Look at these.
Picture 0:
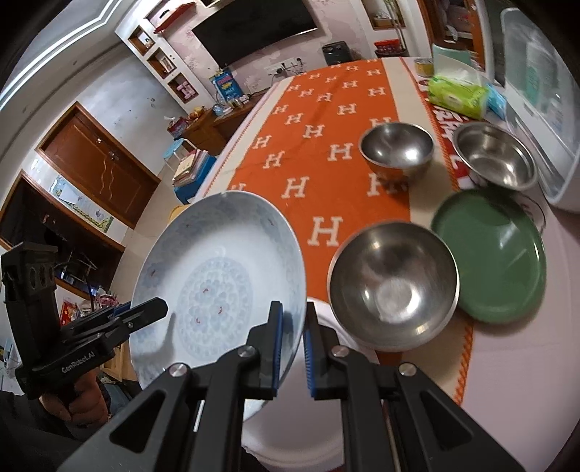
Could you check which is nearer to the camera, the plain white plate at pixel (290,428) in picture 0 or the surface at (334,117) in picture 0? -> The plain white plate at pixel (290,428) in picture 0
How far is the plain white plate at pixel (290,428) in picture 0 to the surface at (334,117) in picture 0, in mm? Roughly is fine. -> Around 569 mm
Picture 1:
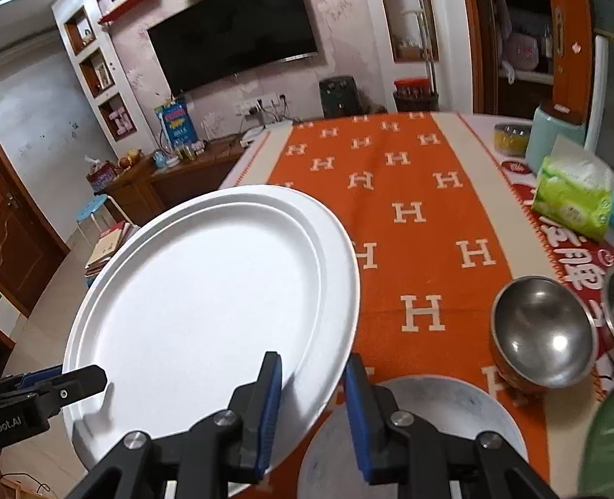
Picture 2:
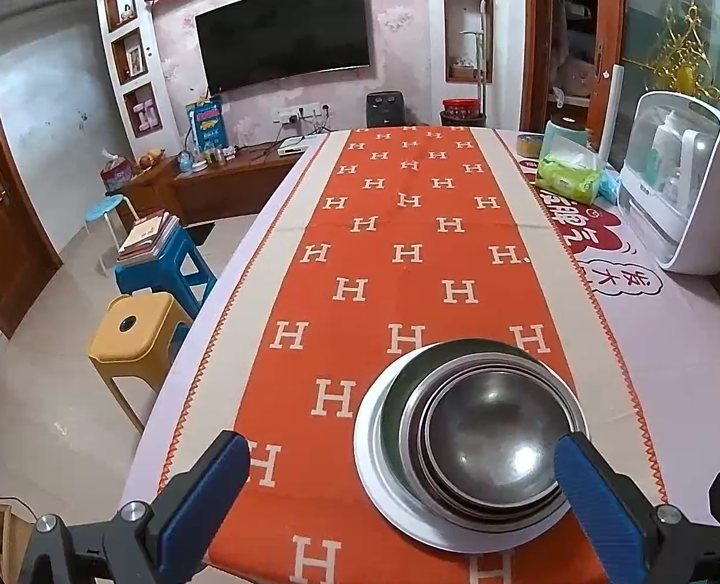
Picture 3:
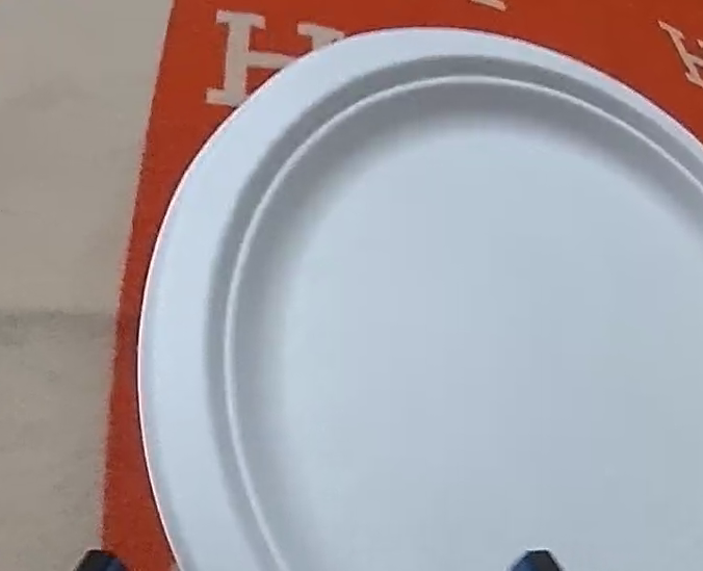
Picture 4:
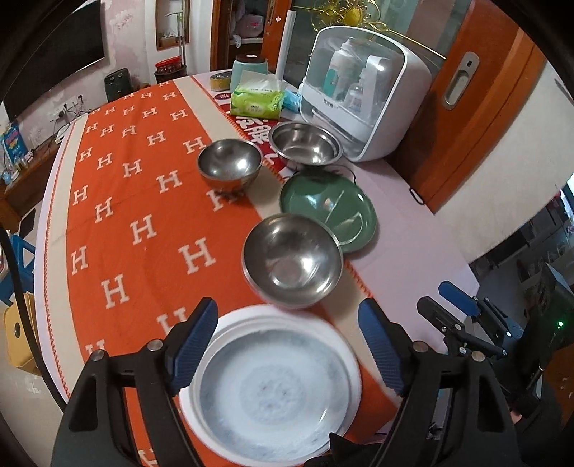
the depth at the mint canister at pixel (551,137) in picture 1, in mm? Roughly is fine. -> Around 348 mm
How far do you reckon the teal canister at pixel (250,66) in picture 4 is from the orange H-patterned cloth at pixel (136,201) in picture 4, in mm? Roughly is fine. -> Around 457 mm
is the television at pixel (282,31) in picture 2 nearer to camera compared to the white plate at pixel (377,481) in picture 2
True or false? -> False
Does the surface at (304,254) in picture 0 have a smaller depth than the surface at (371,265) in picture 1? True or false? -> True
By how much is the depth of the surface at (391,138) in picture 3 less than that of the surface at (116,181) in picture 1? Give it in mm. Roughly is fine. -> 1722 mm
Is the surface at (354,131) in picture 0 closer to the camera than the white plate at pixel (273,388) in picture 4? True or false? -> False
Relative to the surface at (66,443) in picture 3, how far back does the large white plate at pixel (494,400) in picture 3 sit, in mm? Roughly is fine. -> Around 31 mm
